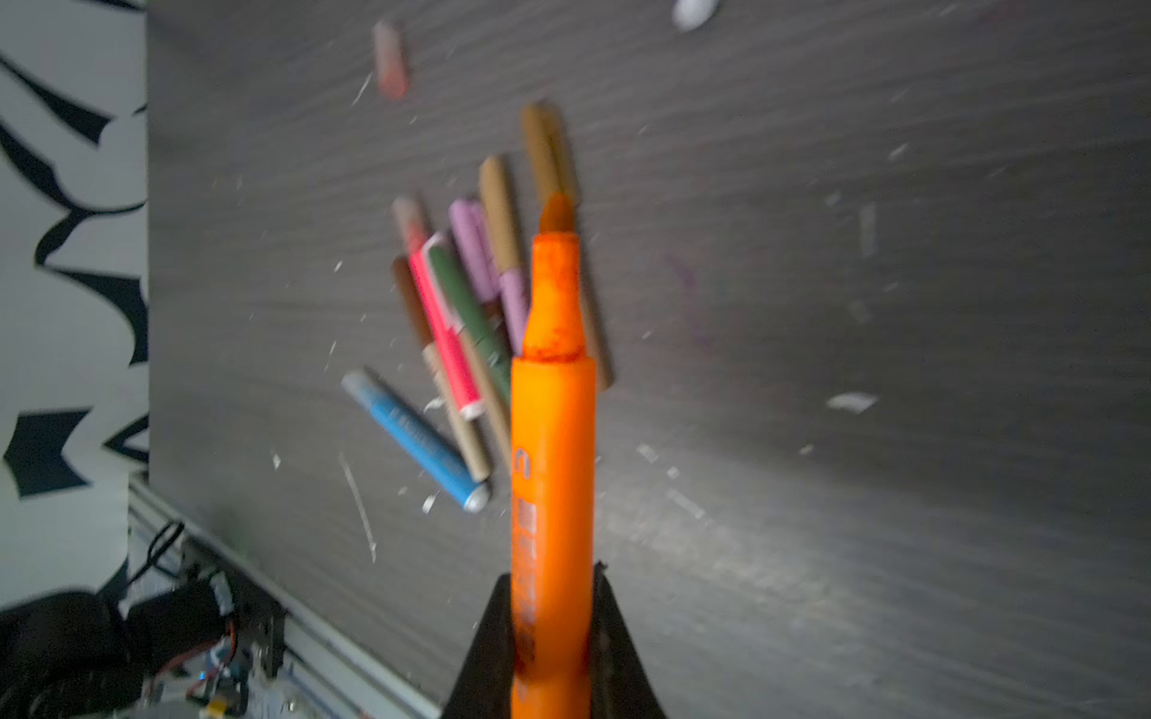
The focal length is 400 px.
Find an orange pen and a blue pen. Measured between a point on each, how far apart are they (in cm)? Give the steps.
Orange pen: at (553, 372), depth ≈ 6.4 cm
Blue pen: at (405, 425), depth ≈ 25.3 cm
Offset across the image ≈ 9.9 cm
Depth offset = 25.3 − 6.4 = 18.9 cm
Distance = √(offset across the image² + depth offset²) = √(9.9² + 18.9²) = 21.3 cm
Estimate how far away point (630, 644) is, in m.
0.066
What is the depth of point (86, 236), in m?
0.505
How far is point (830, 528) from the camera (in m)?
0.149
